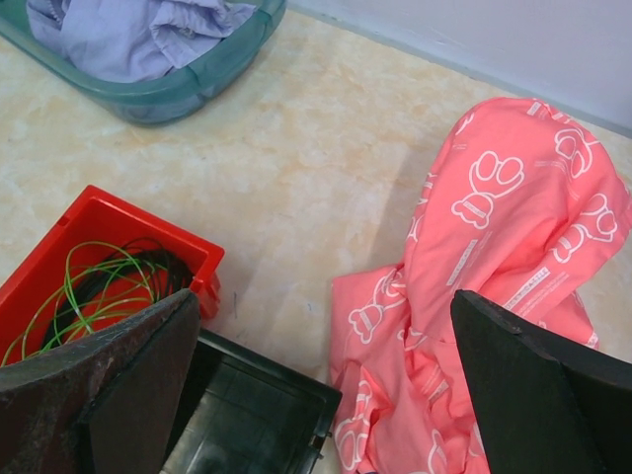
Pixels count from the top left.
Prompt: left or right of the jaws: the red box seen at column 102, row 217
Response: Left

Prompt: how far do the fingers have to go forward to get to the lavender cloth seen at column 124, row 39
Measure in metres.
Response: 0.333 meters

Prompt: how far sideways is the lavender cloth seen at column 124, row 39 from the tool tip
Measure in metres.
Response: Left by 0.203 meters

Prompt: Report the distance the red box seen at column 102, row 217 lies ahead of the fingertips along the gripper's heading. Measure in metres.
Response: 0.150 meters

